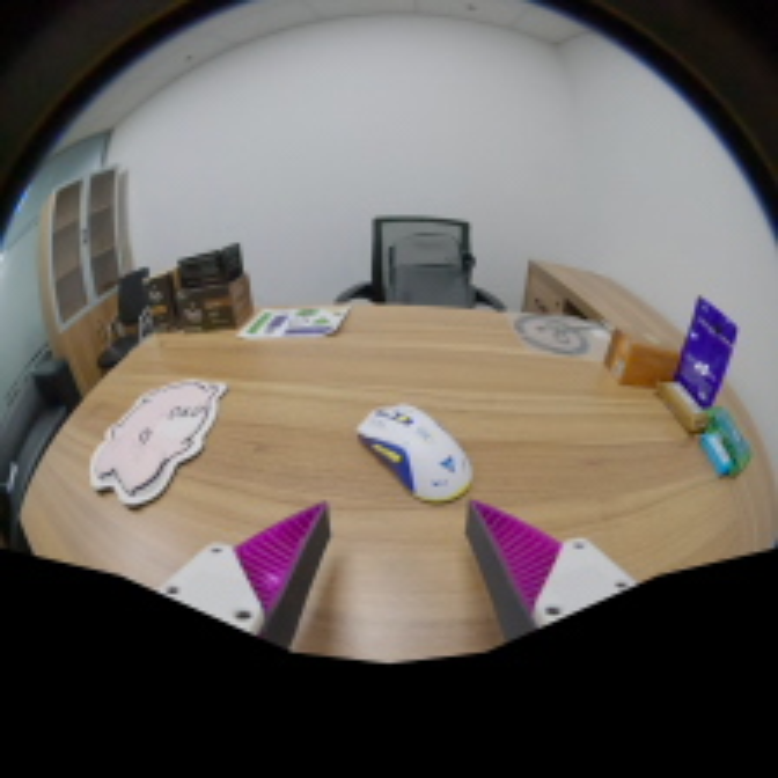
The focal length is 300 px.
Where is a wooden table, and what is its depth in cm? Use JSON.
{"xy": [331, 383], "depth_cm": 39.4}
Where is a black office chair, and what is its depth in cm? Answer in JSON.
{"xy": [425, 258], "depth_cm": 110.7}
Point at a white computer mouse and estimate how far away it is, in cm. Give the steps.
Pixel: (415, 449)
Edge pixels: (395, 474), (441, 428)
Span in the image = sqrt((441 - 395)^2 + (474 - 428)^2) = 65 px
Physical span ≈ 5.9 cm
Distance from the camera = focal length * physical span / span in the image = 300 * 5.9 / 65 = 27.2 cm
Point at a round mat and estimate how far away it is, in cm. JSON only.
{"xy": [560, 335], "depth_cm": 52.2}
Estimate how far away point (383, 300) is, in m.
1.284
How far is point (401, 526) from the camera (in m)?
0.228
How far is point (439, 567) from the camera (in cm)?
19.6
